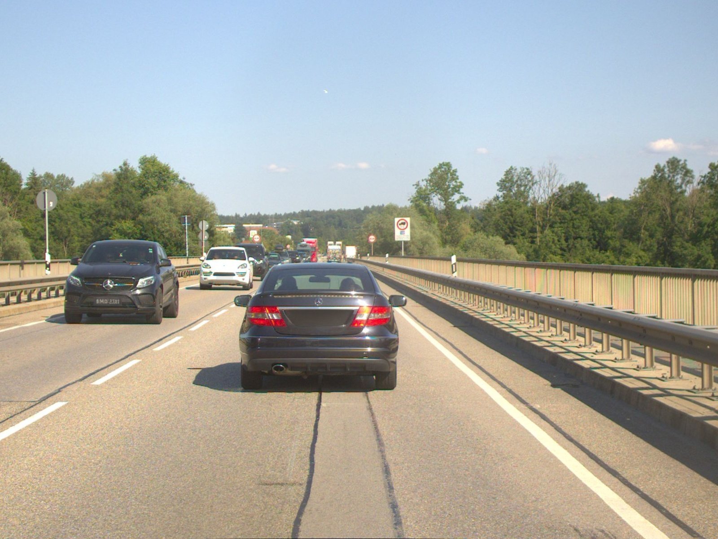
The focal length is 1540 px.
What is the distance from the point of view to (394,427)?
44.0 feet

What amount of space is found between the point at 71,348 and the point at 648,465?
1367 cm

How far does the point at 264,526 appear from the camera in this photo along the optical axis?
855 centimetres

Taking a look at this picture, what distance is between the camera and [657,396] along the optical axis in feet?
48.3

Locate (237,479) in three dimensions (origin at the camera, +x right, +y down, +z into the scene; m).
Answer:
(-0.81, 1.40, 10.29)

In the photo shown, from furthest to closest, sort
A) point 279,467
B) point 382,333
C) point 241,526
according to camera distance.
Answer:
point 382,333, point 279,467, point 241,526

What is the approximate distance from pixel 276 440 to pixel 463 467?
6.54 feet

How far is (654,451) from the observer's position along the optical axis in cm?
1207

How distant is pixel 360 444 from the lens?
483 inches

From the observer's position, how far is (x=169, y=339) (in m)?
26.4

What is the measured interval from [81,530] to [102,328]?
20.9 m

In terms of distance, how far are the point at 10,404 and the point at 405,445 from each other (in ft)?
16.0

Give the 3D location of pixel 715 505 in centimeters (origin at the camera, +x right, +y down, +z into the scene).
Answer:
(217, 143, 944)

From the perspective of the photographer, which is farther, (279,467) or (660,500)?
(279,467)

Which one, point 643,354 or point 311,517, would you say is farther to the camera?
point 643,354

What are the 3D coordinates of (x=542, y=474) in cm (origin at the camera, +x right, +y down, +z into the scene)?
(127, 141, 1065)

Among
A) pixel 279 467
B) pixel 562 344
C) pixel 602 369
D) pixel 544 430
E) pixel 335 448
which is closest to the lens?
pixel 279 467

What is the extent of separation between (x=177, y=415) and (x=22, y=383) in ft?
12.8

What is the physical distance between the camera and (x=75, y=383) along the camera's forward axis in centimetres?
1759

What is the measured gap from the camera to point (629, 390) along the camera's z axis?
15.6 metres

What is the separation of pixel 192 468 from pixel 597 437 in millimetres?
3766

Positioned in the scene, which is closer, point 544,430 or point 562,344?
point 544,430

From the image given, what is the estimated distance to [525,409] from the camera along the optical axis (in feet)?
49.3
